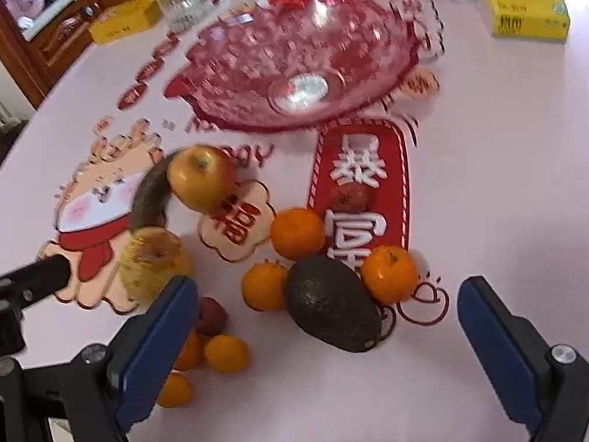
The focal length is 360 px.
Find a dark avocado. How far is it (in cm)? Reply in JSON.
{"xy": [333, 304], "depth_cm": 23.0}
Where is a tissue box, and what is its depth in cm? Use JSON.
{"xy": [524, 12], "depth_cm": 42.1}
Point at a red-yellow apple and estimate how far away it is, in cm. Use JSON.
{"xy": [202, 177], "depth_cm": 31.2}
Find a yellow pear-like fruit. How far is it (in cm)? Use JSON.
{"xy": [153, 259], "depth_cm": 26.2}
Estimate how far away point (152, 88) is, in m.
0.50
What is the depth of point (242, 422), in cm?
22.4
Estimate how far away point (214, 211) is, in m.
0.35
